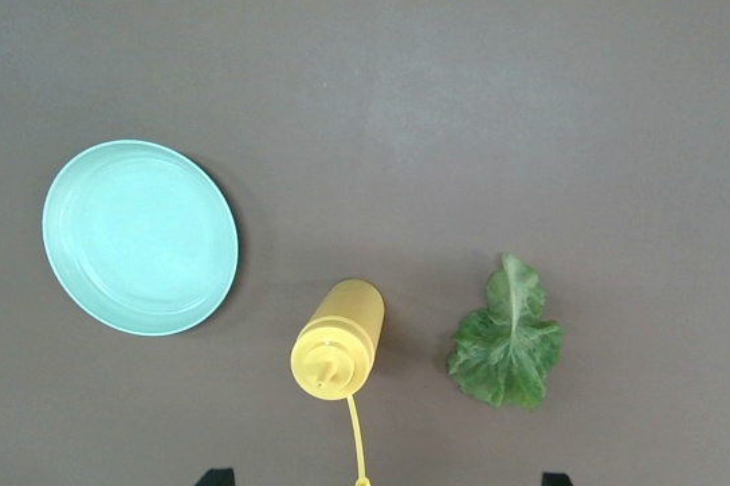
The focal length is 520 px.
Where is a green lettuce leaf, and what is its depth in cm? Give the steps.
Pixel: (505, 340)
Opposite edges: (482, 400), (540, 284)
Apparent size = sqrt((540 - 482)^2 + (400 - 284)^2) = 130 px
Real size: about 14.3 cm
Depth = focal length * real size / apparent size = 520 * 14.3 / 130 = 57.2 cm
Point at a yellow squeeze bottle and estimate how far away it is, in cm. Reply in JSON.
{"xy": [337, 337], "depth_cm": 39.4}
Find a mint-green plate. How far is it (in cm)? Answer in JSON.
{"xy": [141, 235], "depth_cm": 54.1}
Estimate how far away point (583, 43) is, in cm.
49.4
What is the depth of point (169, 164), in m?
0.52
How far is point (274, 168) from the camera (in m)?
0.53
